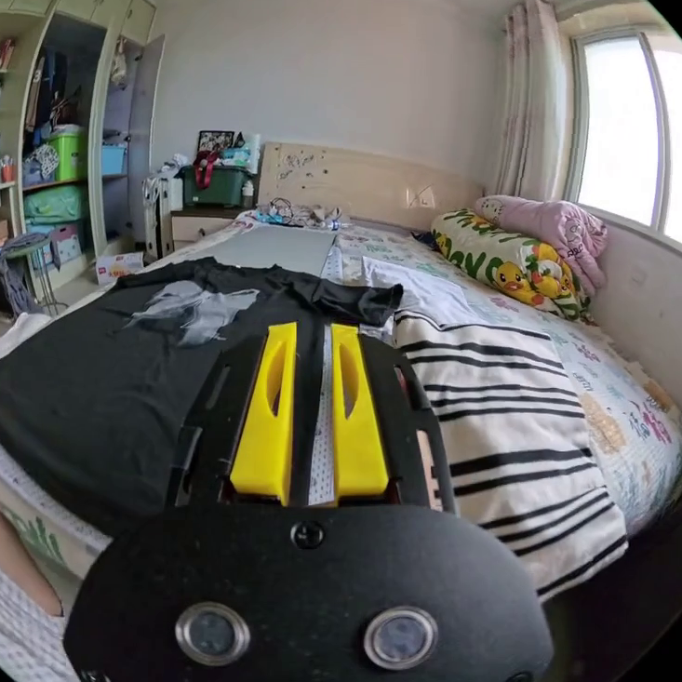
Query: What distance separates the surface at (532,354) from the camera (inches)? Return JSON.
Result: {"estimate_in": 15.0}
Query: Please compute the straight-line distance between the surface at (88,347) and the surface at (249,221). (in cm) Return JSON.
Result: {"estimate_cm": 159.1}
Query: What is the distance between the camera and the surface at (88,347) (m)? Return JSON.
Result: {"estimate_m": 0.341}
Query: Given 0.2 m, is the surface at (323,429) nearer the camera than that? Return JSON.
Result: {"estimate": false}
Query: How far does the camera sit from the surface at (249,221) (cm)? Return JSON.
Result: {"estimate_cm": 167.0}
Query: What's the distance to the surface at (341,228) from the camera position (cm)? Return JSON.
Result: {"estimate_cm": 185.7}
